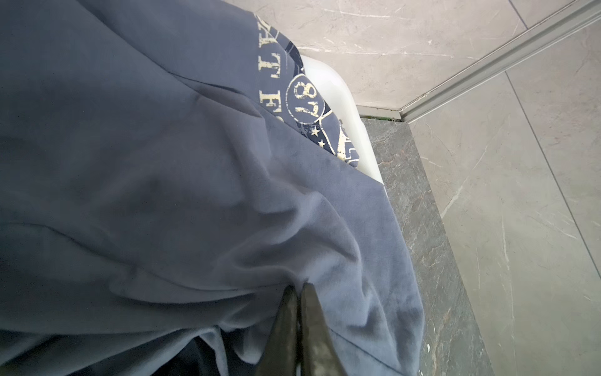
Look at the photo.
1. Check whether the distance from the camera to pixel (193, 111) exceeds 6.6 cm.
yes
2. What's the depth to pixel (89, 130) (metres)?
Somewhere near 0.102 m.
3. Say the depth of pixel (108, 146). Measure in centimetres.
About 10.4 cm from the camera.
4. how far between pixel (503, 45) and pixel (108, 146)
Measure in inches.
Just about 22.2 in.
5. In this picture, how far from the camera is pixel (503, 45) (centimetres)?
36.9 cm, roughly.
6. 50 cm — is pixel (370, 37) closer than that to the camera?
yes
